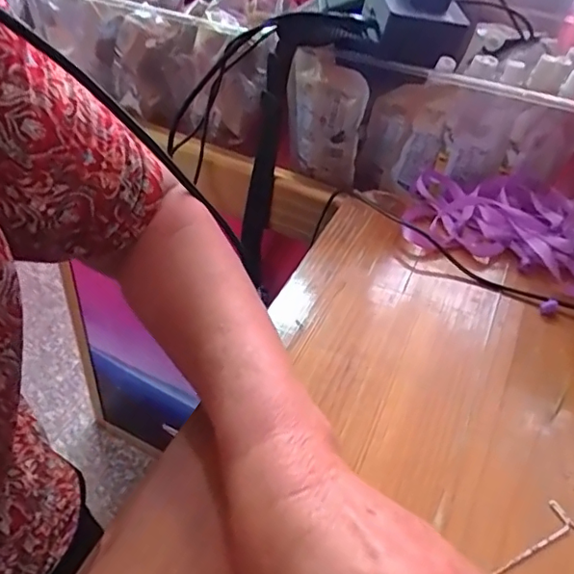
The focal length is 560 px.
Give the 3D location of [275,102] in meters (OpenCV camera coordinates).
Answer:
(-0.011, -0.175, 0.531)

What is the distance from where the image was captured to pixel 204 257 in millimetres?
305

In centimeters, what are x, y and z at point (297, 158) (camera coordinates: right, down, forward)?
(1.1, -13.8, 59.9)

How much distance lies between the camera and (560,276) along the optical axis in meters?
0.43

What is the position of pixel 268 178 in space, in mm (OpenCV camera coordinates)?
(-21, -119, 613)

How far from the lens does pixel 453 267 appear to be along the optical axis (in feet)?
1.39

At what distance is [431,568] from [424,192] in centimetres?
36.4

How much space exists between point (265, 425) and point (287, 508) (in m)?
0.04

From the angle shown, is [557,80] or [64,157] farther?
[557,80]

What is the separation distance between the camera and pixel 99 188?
0.949 feet

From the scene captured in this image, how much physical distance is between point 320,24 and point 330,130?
10.3cm

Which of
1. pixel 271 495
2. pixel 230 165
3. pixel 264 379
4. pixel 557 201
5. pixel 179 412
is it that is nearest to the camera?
pixel 271 495

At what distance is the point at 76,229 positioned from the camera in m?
0.30

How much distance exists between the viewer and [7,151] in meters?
0.25

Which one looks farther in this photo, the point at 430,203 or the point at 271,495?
the point at 430,203

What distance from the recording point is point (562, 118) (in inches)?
19.00

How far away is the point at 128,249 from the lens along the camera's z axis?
329 mm

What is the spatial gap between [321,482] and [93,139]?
200 mm

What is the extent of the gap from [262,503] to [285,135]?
43.0 centimetres

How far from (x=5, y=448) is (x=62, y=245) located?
5.17 inches

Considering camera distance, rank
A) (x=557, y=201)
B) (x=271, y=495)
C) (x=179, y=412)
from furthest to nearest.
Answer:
(x=179, y=412) → (x=557, y=201) → (x=271, y=495)

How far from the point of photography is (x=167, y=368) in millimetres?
897

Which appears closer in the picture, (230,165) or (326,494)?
(326,494)
